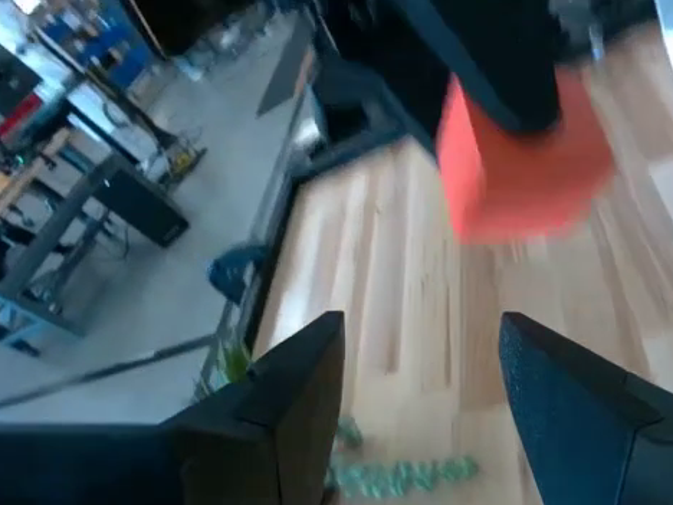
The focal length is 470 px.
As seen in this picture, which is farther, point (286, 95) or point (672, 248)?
point (286, 95)

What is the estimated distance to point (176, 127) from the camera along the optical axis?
530.1 centimetres

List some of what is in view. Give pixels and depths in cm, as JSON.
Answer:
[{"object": "cube", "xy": [522, 171], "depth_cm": 9.7}]

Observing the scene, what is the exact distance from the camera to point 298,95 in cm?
403.0

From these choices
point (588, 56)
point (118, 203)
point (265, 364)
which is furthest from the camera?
point (118, 203)

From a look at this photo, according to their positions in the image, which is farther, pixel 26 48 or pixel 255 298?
pixel 26 48

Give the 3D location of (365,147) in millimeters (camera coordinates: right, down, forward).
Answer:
(42, -143, 637)

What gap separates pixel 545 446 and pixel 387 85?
0.110m

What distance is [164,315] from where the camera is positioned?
2.922 meters

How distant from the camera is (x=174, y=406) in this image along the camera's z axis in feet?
7.347

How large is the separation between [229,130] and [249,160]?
92.5cm

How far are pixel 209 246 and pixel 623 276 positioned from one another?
3049mm

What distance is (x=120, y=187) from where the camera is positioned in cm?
339.6

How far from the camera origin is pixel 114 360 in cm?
294.7

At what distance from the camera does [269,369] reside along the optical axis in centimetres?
7.7

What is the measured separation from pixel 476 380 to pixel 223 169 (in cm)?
386.3

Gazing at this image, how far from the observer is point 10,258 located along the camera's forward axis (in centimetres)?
347.8

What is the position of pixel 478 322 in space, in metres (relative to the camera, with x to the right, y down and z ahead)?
(0.112, 0.056, 0.358)
